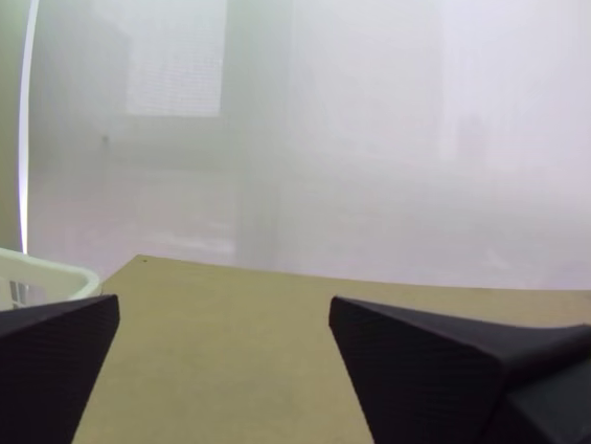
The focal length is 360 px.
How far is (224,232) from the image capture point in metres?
0.68

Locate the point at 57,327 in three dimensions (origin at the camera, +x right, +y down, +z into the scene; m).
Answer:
(-0.049, 0.023, 0.062)

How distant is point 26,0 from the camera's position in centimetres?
53.4

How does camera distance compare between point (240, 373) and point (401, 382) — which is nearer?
point (401, 382)

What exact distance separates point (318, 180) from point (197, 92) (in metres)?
0.27

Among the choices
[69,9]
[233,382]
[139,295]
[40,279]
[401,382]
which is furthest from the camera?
[69,9]

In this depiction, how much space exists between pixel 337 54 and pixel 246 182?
290mm

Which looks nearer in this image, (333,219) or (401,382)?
(401,382)

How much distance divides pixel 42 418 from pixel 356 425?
221 mm

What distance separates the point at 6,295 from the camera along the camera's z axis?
0.42 metres

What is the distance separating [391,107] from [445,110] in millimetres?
112

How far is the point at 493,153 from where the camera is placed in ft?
2.14

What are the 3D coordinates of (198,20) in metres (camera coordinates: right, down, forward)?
(-0.165, -0.375, 0.576)

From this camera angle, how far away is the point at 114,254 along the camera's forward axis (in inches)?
26.85

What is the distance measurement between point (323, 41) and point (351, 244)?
0.38 meters

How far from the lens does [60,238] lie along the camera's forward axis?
0.67 metres

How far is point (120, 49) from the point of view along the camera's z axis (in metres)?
0.58

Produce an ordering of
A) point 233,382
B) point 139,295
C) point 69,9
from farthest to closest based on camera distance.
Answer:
point 69,9 > point 139,295 > point 233,382

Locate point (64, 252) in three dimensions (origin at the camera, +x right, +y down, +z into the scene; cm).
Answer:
(-50.7, 7.3, 68.0)

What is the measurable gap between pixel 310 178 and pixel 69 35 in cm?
57.9

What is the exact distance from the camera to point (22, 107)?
23.60 inches

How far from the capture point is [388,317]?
0.269ft

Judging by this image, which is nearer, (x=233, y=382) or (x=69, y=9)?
(x=233, y=382)
